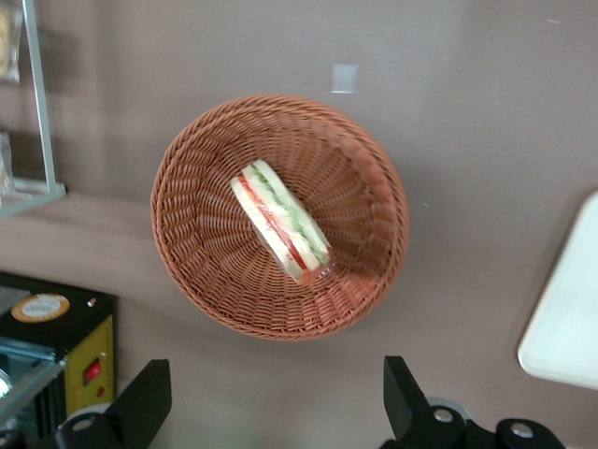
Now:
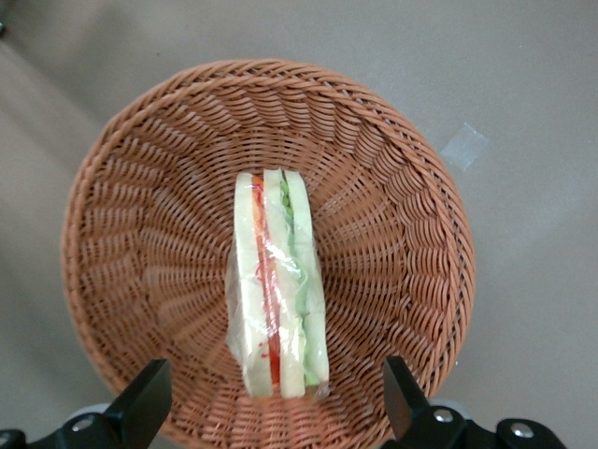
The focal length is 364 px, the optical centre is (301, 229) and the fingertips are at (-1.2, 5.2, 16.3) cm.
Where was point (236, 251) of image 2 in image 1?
[251, 220]
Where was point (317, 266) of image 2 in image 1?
[297, 202]
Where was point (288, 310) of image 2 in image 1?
[291, 232]
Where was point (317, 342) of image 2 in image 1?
[313, 238]
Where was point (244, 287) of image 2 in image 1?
[265, 235]
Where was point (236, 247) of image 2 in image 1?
[250, 218]
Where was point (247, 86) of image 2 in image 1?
[234, 116]
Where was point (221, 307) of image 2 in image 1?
[258, 254]
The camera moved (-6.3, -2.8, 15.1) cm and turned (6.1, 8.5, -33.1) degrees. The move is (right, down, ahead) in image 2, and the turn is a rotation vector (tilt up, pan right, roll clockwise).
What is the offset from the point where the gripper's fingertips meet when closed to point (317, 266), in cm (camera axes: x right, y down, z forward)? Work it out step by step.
Same point in image 1: (297, 202)
Lens distortion: small
With the camera's turn undone = (297, 202) rotated by (-6.1, -8.5, 33.1) degrees = (250, 226)
Disparity in x = 250 - 317 = -67 px
Pixels from centre = 250 - 301 = -51 px
Depth = (focal length × move right - pixels from centre × move ahead) / disparity = (364 × (-6.3) - (-51) × 15.1) / (-67) = (-2293.2 - (-770.1)) / (-67) = -1523.1 / (-67) = 22.7 cm
Right of the camera = (x - centre x) × depth / focal length = (317 - 301) × 22.7 / 364 = 1.0 cm
Down from the camera = (y - centre y) × depth / focal length = (266 - 229) × 22.7 / 364 = 2.3 cm
From the fingertips = (right, down, depth) - fingertips = (1.0, 2.3, 22.7) - (-1.2, 5.2, 16.3) = (2.2, -2.9, 6.4) cm
Is that point where the fingertips would close? no
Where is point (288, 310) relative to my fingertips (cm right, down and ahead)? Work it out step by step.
Same point in image 1: (291, 232)
Lens distortion: small
With the camera's turn undone = (291, 232) rotated by (-6.1, -8.5, 33.1) degrees = (228, 248)
Disparity in y = 248 - 310 = -62 px
Pixels from centre = 248 - 229 = 19 px
Depth = (focal length × move down - pixels from centre × move ahead) / disparity = (364 × (-2.8) - 19 × 15.1) / (-62) = (-1019.2 - 286.9) / (-62) = -1306.1 / (-62) = 21.1 cm
Right of the camera = (x - centre x) × depth / focal length = (288 - 301) × 21.1 / 364 = -0.8 cm
Down from the camera = (y - centre y) × depth / focal length = (310 - 229) × 21.1 / 364 = 4.7 cm
From the fingertips = (right, down, depth) - fingertips = (-0.8, 4.7, 21.1) - (-1.2, 5.2, 16.3) = (0.4, -0.5, 4.8) cm
Is that point where the fingertips would close? no
